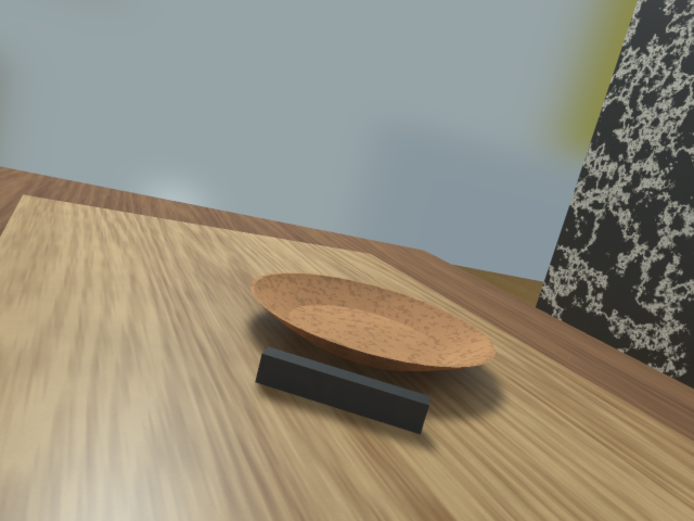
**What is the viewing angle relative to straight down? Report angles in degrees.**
80°

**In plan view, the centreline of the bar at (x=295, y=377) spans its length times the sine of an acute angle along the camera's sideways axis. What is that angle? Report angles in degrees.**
84°

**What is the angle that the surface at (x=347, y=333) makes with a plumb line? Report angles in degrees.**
90°

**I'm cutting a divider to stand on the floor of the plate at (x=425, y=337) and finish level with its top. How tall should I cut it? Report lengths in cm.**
1.3 centimeters

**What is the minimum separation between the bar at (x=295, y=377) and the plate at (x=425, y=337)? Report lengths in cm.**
1.6 centimeters

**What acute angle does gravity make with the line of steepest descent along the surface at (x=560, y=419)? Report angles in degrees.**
90°

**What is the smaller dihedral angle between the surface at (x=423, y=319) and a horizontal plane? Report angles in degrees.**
29°

